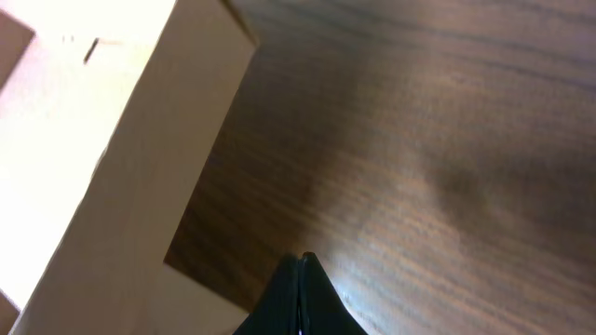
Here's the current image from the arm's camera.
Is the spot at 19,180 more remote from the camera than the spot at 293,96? No.
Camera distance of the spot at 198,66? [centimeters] 9.7
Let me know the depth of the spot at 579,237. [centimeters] 12.9
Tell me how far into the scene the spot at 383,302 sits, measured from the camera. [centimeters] 15.7
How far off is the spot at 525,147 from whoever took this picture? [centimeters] 14.2
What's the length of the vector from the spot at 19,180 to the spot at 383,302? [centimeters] 19.7
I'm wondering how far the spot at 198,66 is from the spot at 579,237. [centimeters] 16.8
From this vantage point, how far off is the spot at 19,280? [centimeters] 13.2
